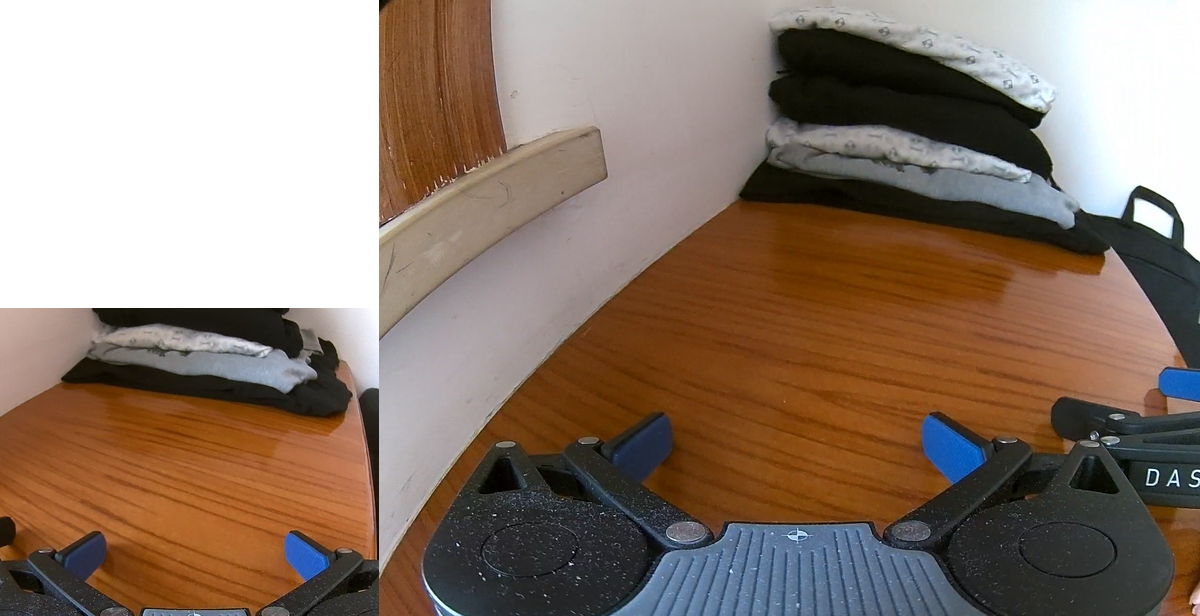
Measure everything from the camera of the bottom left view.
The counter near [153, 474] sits 18.9 cm from the camera.
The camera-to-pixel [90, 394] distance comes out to 31.7 cm.
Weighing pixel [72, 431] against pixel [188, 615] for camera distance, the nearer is pixel [188, 615].
